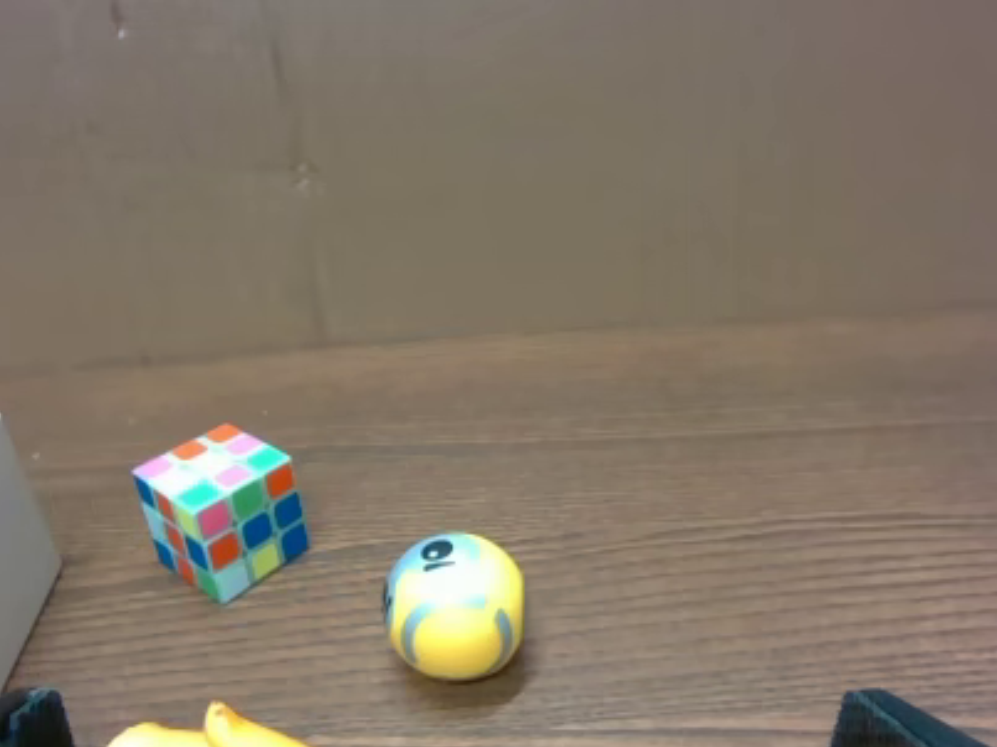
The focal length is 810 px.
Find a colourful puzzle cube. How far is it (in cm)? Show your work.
Position in the image: (216, 486)
Edge pixels: (190, 441), (259, 580)
Apparent size = √((259 - 190)² + (580 - 441)²) = 155 px
Real size ≈ 7.7 cm
Distance from the camera = focal length · real size / apparent size = 810 · 7.7 / 155 = 40.2 cm
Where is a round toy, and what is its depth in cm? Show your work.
Position in the image: (453, 584)
Edge pixels: (453, 533), (453, 678)
Apparent size = 678 - 533 = 145 px
Real size ≈ 5.6 cm
Distance from the camera = focal length · real size / apparent size = 810 · 5.6 / 145 = 31.3 cm
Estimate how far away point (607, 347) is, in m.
0.59
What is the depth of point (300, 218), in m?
0.58
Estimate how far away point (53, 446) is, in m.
0.53
